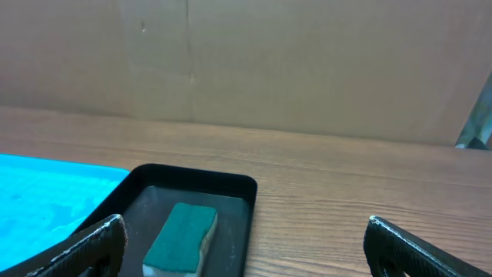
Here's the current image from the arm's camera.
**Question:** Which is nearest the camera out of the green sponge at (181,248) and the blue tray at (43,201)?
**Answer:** The green sponge

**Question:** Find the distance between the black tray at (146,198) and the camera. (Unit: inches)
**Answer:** 14.7 inches

